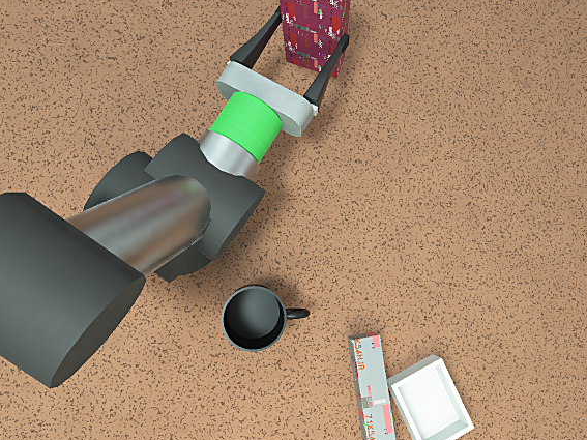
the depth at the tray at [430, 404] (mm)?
Approximately 705 millimetres.

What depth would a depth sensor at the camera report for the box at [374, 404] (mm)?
Approximately 662 millimetres.

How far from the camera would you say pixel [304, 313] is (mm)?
Approximately 625 millimetres.

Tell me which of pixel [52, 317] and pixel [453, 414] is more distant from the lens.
Pixel [453, 414].

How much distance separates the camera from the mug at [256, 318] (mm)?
Approximately 695 millimetres.

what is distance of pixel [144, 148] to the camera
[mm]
Approximately 713 millimetres.

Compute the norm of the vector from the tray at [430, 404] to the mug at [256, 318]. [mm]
Approximately 305 millimetres.

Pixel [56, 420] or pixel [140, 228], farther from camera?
Pixel [56, 420].

